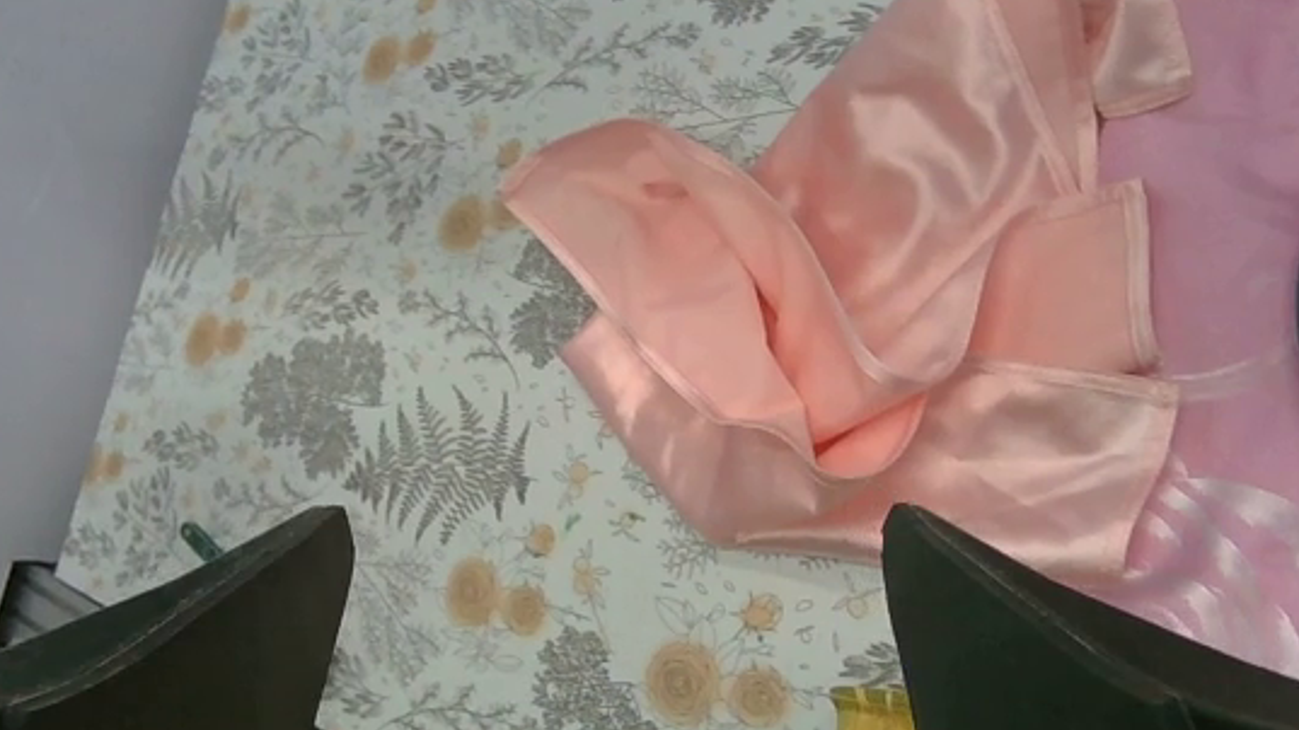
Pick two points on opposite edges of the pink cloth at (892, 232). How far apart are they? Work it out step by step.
Actual size ≈ 31.6 cm
Opposite edges: (522, 216), (1145, 244)
Size in the image = √((1145 − 522)² + (244 − 216)²) = 624 px
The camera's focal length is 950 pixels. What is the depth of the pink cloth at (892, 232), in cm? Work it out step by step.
Distance from the camera = focal length × actual size / size in the image = 950 × 31.6 / 624 = 48.1 cm
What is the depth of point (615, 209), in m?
0.526
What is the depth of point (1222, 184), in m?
0.368
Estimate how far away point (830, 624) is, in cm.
43.3
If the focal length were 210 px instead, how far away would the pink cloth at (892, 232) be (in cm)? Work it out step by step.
Distance from the camera = focal length × actual size / size in the image = 210 × 31.6 / 624 = 10.6 cm
